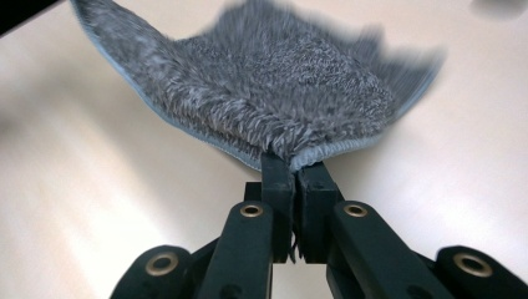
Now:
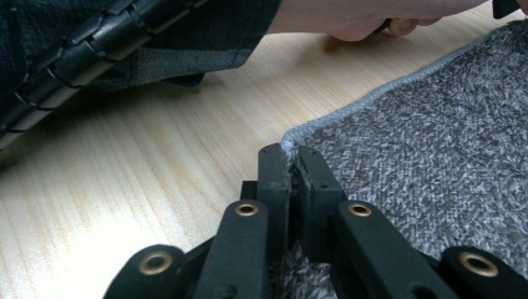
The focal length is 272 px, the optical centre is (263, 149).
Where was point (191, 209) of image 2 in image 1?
[18, 170]
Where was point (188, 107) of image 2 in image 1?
[25, 131]
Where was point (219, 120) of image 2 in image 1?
[38, 132]
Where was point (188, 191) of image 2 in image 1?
[18, 164]
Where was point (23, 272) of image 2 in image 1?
out of view
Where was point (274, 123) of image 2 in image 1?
[61, 127]
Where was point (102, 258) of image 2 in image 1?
out of view
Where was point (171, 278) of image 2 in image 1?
on the gripper
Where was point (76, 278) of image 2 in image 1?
out of view
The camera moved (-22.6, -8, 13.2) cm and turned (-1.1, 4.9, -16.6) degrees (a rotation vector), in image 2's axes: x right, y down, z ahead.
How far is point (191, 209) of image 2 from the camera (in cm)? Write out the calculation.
Same point in image 1: (18, 170)
Lens distortion: small
Without the rotation = (18, 170) rotated by (1.1, -4.9, 16.6) degrees = (-22, 86)
Disparity in x = -22 - 191 = -213 px
Pixels from centre = -22 - 263 = -285 px
Depth = (focal length · move right - pixels from centre · move ahead) / disparity = (272 · (-22.6) - (-285) · 13.2) / (-213) = (-6147.2 - (-3762)) / (-213) = -2385.2 / (-213) = 11.2 cm
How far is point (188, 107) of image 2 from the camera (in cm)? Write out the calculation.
Same point in image 1: (25, 131)
Lens distortion: small
Without the rotation = (25, 131) rotated by (1.1, -4.9, 16.6) degrees = (-3, 47)
Disparity in x = -3 - 188 = -191 px
Pixels from centre = -3 - 263 = -266 px
Depth = (focal length · move right - pixels from centre · move ahead) / disparity = (272 · (-22.6) - (-266) · 13.2) / (-191) = (-6147.2 - (-3511.2)) / (-191) = -2636 / (-191) = 13.8 cm
